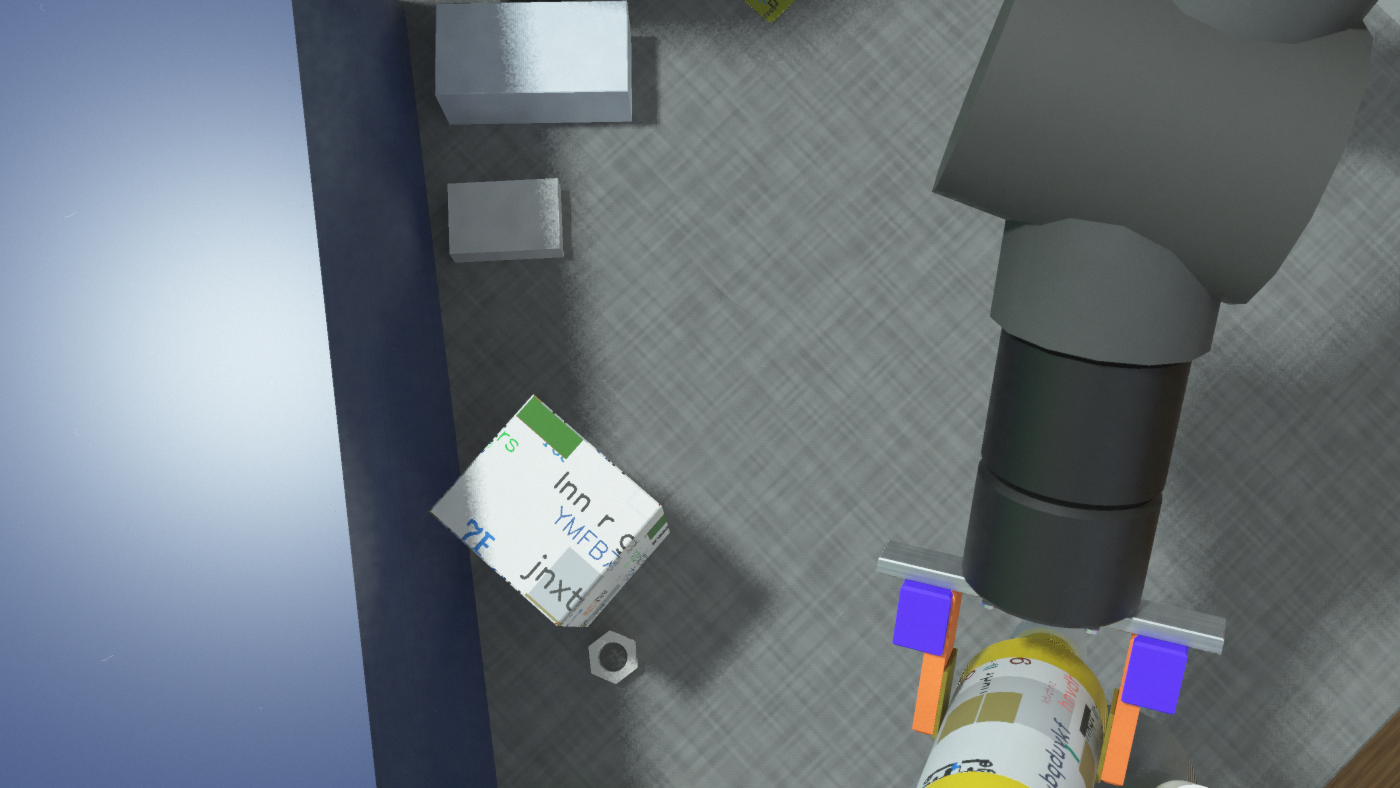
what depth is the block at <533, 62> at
~0.871 meters
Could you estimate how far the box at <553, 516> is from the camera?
~0.696 meters
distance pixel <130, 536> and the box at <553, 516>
~0.190 meters
